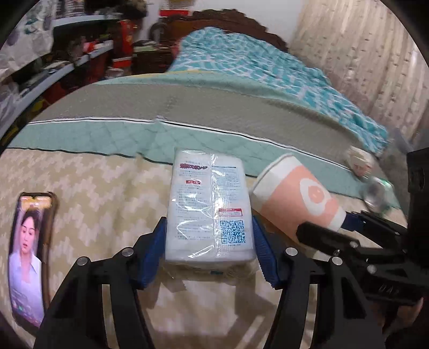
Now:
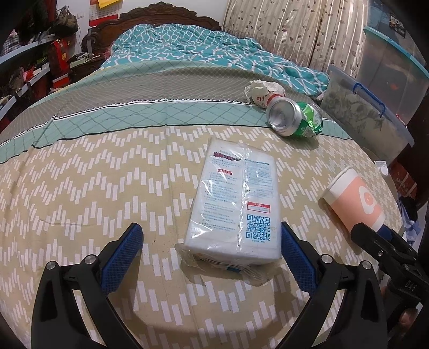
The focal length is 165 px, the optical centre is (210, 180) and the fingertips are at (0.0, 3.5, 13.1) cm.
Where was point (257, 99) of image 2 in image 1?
[354, 166]
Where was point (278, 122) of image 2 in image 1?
[373, 200]
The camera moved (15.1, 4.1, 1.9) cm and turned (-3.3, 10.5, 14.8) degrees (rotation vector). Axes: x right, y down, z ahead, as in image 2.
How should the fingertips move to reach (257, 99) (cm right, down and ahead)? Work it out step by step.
Match in image 1: (354, 166)
Lens distortion: too large to triangulate
Depth by eye ≈ 28.8 cm
Right of the camera ≈ 9.1 cm
Down from the camera ≈ -15.9 cm
Offset = (right, down, depth) − fingertips = (9.1, -15.9, 28.8) − (0.0, 3.5, 13.1) = (9.1, -19.4, 15.7) cm
If I closed now, would that point be between the fingertips? no
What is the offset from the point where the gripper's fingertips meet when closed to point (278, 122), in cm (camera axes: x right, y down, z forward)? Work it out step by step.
Match in image 1: (373, 200)
Lens distortion: too large to triangulate
Depth by eye ≈ 22.8 cm
Right of the camera ≈ 10.4 cm
Down from the camera ≈ -9.0 cm
Offset = (right, down, depth) − fingertips = (10.4, -9.0, 22.8) − (0.0, 3.5, 13.1) = (10.4, -12.5, 9.7) cm
If I closed now, would that point be between the fingertips? no
